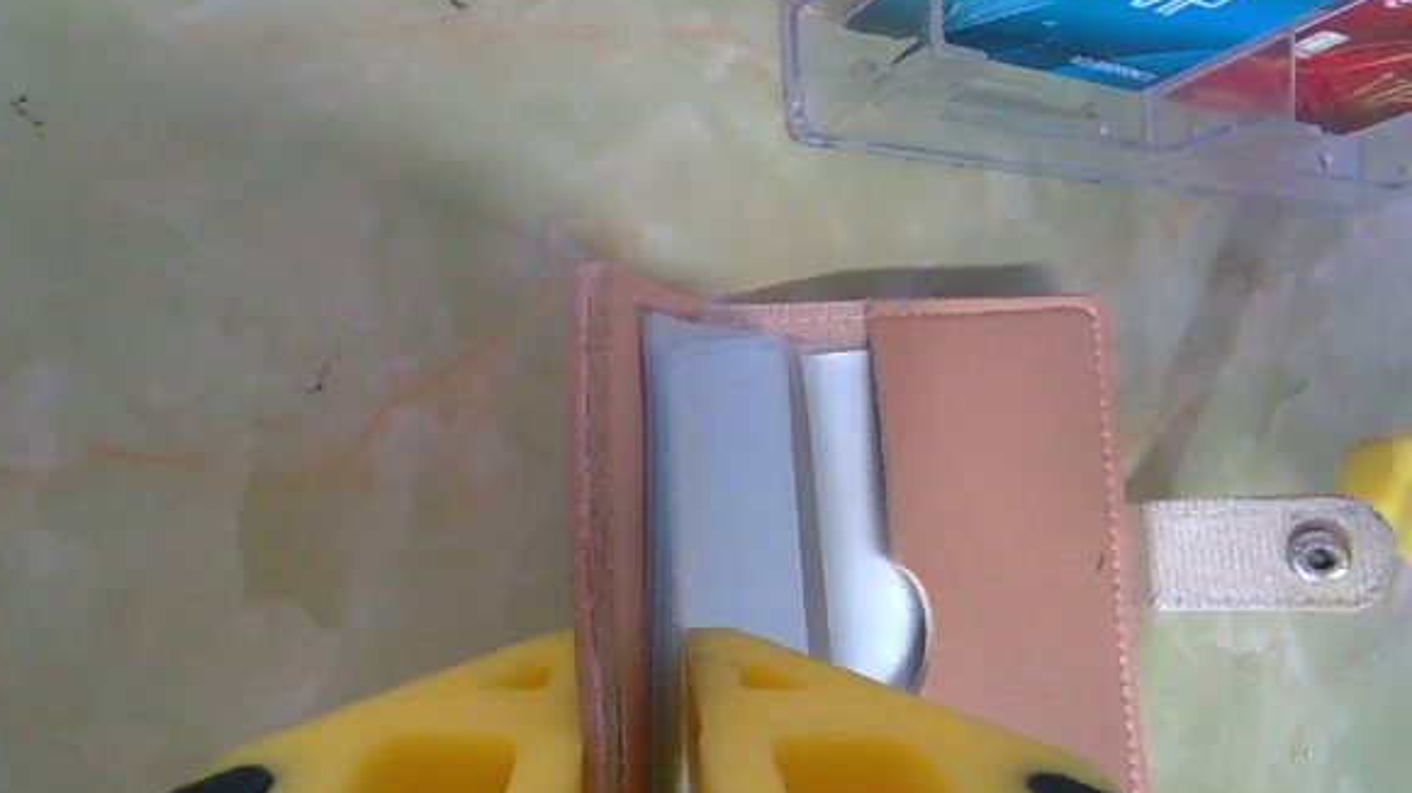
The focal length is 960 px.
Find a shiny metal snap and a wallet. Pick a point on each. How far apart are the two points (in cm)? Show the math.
Shiny metal snap: pixel (1318, 546), depth: about 16.5 cm
Wallet: pixel (1004, 485), depth: about 15.4 cm
Offset in the image plane: about 6.1 cm
Depth offset = 16.5 - 15.4 = 1.1 cm
Total distance = sqrt(offset in the image plane^2 + depth offset^2) = sqrt(6.1^2 + 1.1^2) = 6.2 cm
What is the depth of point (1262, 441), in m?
0.225
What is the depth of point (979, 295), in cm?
17.7
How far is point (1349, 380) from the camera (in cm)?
25.0
